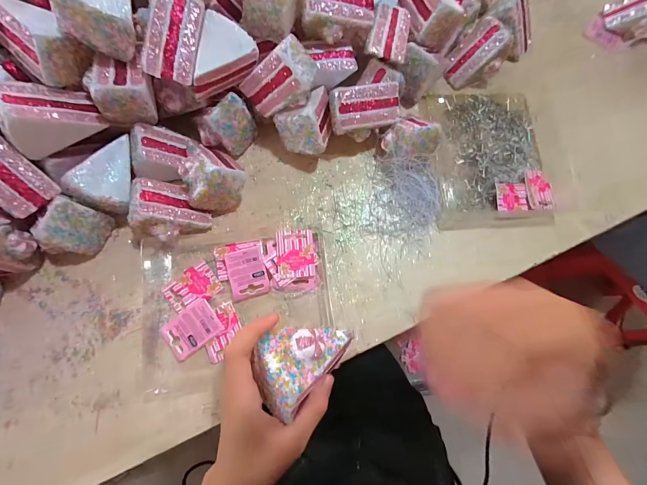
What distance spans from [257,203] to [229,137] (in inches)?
3.47

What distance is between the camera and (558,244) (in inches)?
16.59

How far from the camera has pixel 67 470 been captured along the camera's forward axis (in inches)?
12.75

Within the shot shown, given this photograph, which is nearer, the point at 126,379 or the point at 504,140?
the point at 126,379

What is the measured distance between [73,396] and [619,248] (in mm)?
1037

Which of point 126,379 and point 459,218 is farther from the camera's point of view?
point 459,218

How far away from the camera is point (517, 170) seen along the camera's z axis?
422 millimetres

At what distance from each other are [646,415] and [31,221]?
1772mm

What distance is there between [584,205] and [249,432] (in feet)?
1.653

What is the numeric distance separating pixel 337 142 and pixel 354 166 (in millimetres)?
42

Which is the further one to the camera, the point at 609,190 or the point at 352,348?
the point at 609,190

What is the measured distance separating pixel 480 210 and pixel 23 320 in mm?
579

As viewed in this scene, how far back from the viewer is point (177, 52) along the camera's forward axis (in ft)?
1.049

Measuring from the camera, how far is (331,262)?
39.3 centimetres

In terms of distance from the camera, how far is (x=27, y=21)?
0.284 m

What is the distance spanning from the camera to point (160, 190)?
34.8cm

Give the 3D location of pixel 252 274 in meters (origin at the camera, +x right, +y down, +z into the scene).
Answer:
(-0.086, 0.039, 0.368)

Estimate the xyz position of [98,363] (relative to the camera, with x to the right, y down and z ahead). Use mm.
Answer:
(-256, 138, 346)

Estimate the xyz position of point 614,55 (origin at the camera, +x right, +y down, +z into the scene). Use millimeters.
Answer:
(477, -307, 499)

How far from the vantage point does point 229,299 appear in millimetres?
368

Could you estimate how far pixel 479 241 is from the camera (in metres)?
0.418
